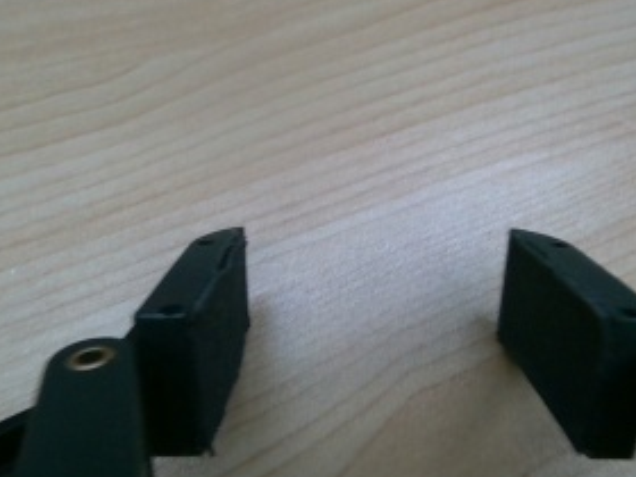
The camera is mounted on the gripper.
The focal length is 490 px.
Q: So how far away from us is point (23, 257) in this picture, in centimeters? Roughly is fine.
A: 12 cm
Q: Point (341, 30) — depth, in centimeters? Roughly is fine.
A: 16 cm
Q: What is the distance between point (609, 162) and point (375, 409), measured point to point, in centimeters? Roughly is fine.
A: 9 cm
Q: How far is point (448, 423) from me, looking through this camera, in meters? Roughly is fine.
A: 0.10 m
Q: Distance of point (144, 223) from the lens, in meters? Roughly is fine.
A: 0.12 m
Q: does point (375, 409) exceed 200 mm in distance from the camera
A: No
